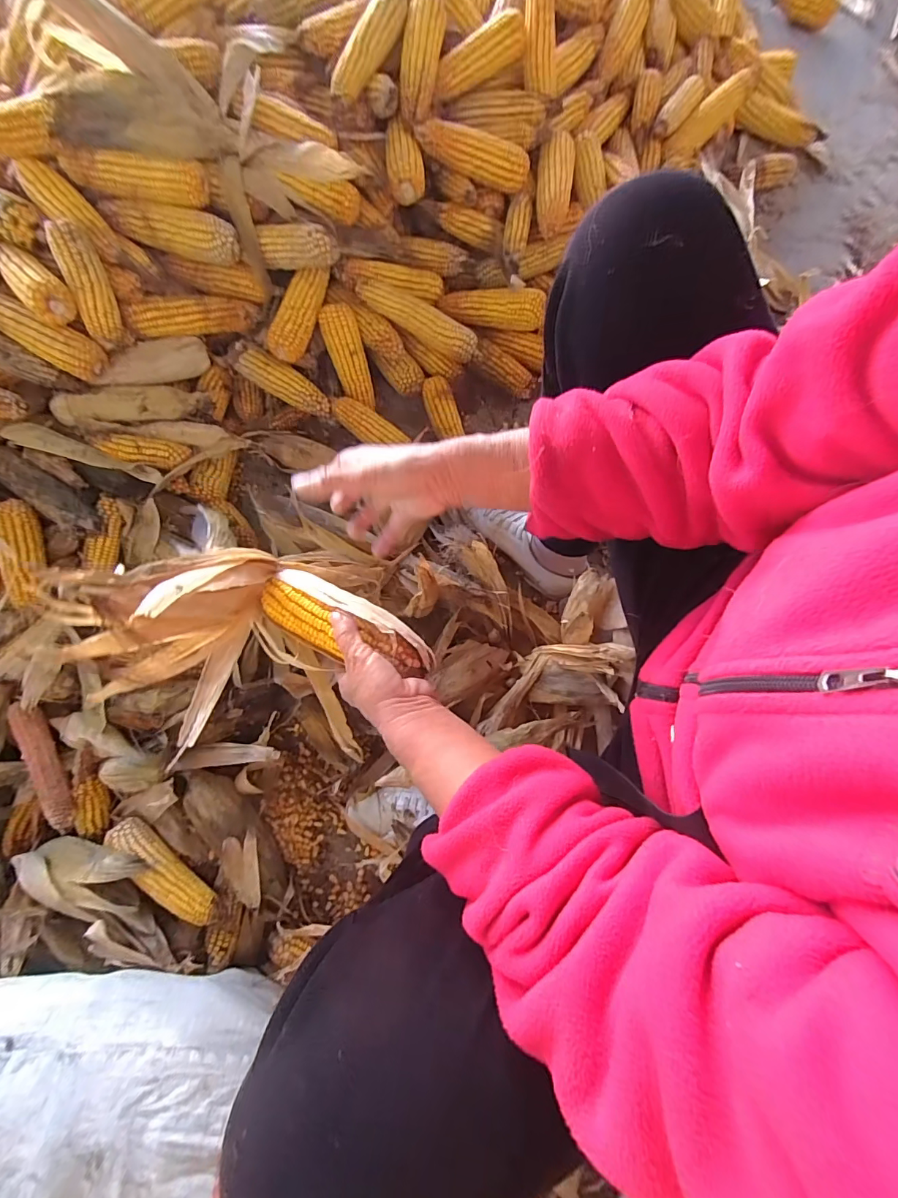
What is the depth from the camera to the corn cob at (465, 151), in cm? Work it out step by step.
Opposite edges: (415, 131), (528, 176)
True size across the line of sight ≈ 18.1 cm
Apparent size = sqrt((528 - 415)^2 + (176 - 131)^2) = 122 px
Focal length ≈ 450 px
Distance = focal length * true size / apparent size = 450 * 18.1 / 122 = 66.8 cm
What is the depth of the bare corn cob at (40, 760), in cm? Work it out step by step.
Opposite edges: (18, 701), (67, 832)
True size across the line of sight ≈ 17.8 cm
Apparent size = sqrt((67 - 18)^2 + (832 - 701)^2) = 140 px
Distance = focal length * true size / apparent size = 450 * 17.8 / 140 = 57.2 cm
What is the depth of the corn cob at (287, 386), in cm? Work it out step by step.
Opposite edges: (229, 357), (331, 416)
True size across the line of sight ≈ 18.5 cm
Apparent size = sqrt((331 - 229)^2 + (416 - 357)^2) = 118 px
Distance = focal length * true size / apparent size = 450 * 18.5 / 118 = 70.6 cm
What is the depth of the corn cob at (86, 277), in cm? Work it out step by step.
Opposite edges: (59, 221), (116, 349)
True size across the line of sight ≈ 17.8 cm
Apparent size = sqrt((116 - 59)^2 + (349 - 221)^2) = 140 px
Distance = focal length * true size / apparent size = 450 * 17.8 / 140 = 57.2 cm
